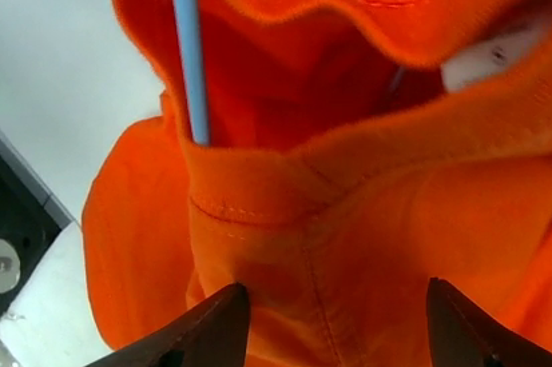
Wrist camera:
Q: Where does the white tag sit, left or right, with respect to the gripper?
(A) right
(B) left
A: A
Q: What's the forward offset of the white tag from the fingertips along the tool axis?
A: 0.6 cm.
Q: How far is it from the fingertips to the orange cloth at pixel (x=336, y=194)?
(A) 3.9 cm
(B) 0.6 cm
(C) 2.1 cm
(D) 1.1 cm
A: A
